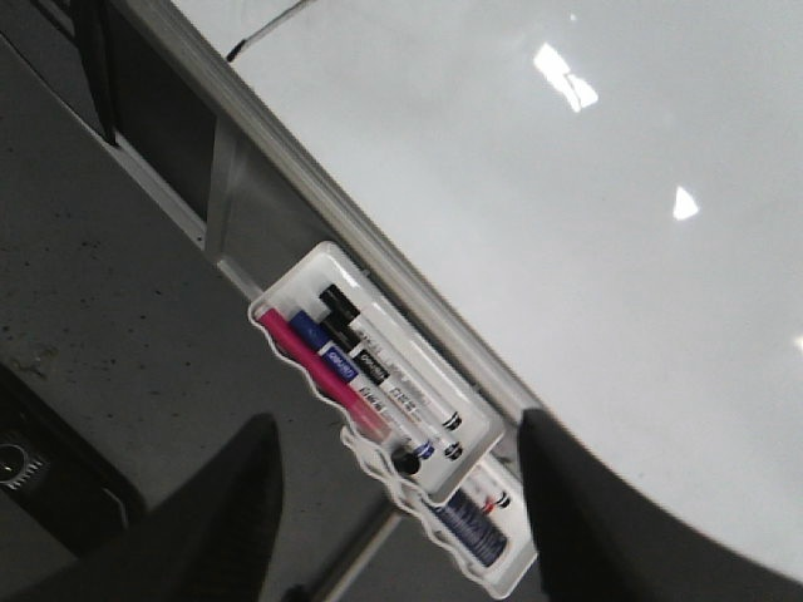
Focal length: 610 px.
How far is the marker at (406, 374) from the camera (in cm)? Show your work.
Real size ≈ 14.3 cm
Edges: (324, 289), (456, 427)
Size in the image = √((456 - 324)² + (427 - 289)²) = 191 px
Distance from the camera = focal length · real size / size in the image = 610 · 14.3 / 191 = 45.7 cm
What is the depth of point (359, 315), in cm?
45.6
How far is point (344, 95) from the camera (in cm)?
29.3
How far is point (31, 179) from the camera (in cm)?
107.6
